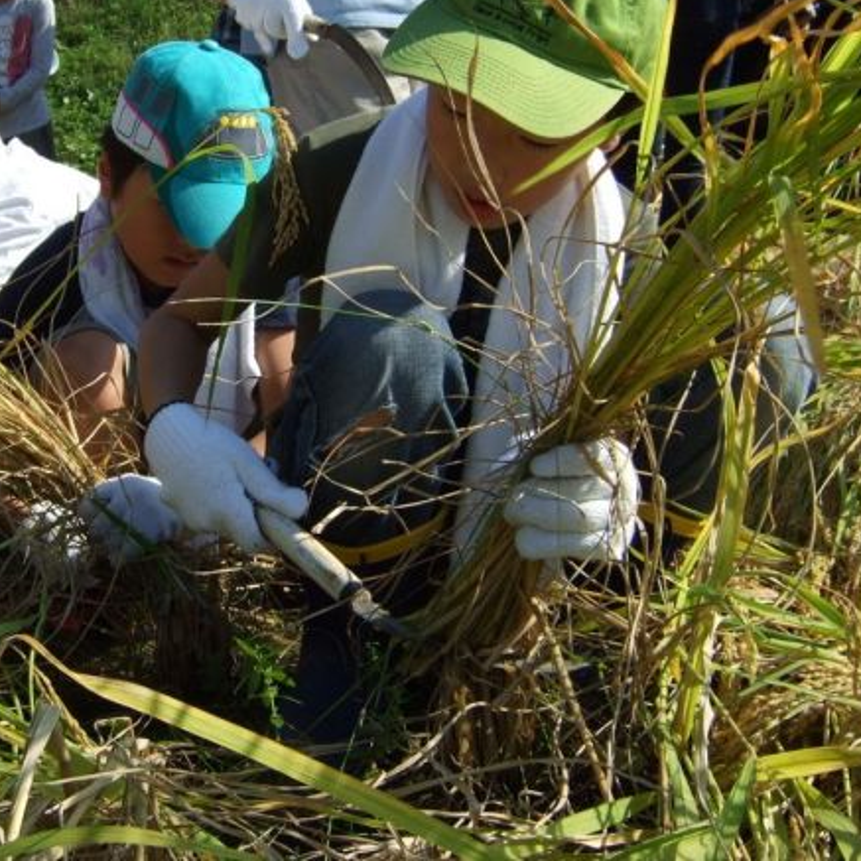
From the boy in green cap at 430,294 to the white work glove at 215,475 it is 0.9 feet.
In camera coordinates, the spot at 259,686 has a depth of 7.9 feet.
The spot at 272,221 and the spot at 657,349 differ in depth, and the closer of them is the spot at 657,349.
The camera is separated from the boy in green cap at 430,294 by 8.0 feet.
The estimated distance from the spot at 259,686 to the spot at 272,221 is 1.5 feet.
